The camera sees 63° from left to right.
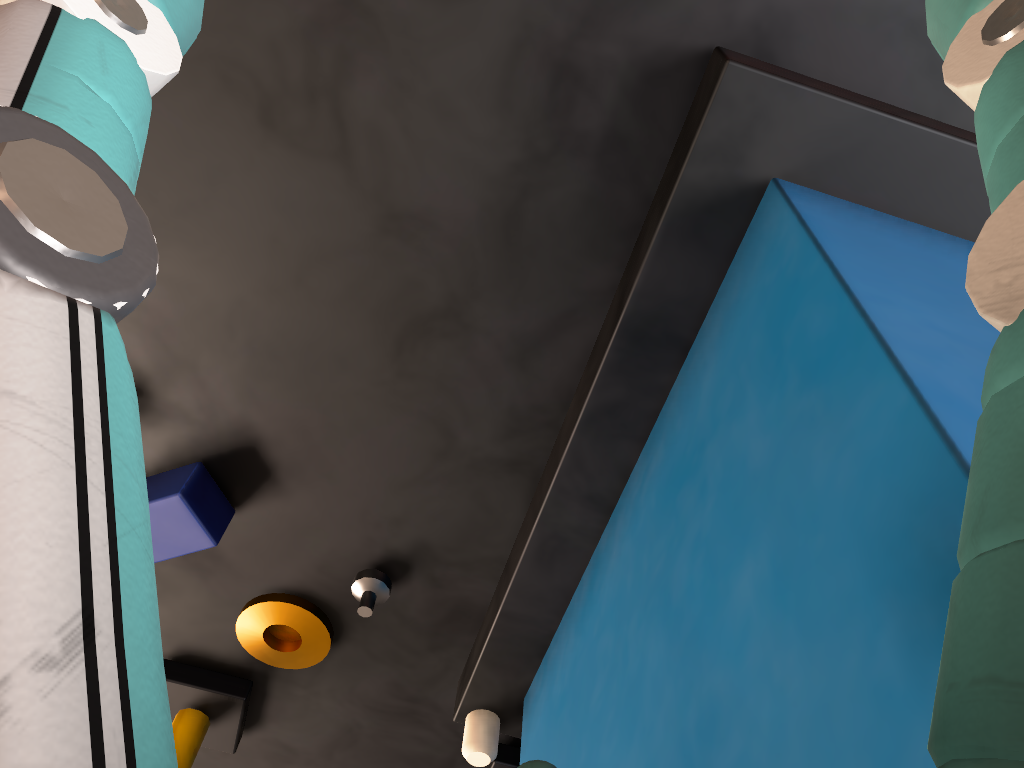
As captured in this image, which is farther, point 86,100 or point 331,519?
point 331,519

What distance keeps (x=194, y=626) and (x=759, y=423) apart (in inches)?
18.25

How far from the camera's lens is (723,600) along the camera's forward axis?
11.61 inches

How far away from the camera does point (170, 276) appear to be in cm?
45.9

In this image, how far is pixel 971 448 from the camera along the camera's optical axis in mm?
197

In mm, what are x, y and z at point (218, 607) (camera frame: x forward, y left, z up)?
(591, 208, -158)

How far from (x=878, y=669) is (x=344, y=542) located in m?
0.407

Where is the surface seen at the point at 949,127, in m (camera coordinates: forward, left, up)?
(0.379, -0.198, 0.116)

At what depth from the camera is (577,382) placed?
47.6cm

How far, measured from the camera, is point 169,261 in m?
0.455

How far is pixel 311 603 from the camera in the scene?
582 millimetres

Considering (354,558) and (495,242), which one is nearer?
(495,242)

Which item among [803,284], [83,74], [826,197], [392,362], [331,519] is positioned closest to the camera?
[83,74]

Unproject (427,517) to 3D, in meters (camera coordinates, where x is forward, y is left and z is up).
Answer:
(0.535, 0.054, -0.086)

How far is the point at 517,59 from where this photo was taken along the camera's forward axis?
389 mm

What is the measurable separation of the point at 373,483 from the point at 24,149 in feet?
1.553

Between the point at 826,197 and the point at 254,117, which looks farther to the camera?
the point at 254,117

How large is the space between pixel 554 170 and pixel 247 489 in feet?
0.930

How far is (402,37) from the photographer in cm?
38.8

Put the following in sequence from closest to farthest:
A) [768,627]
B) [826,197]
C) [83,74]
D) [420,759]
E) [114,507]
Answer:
[114,507]
[83,74]
[768,627]
[826,197]
[420,759]

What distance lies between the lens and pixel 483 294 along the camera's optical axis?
45.2 centimetres

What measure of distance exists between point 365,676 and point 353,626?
0.171ft

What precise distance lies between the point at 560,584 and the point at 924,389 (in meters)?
0.325
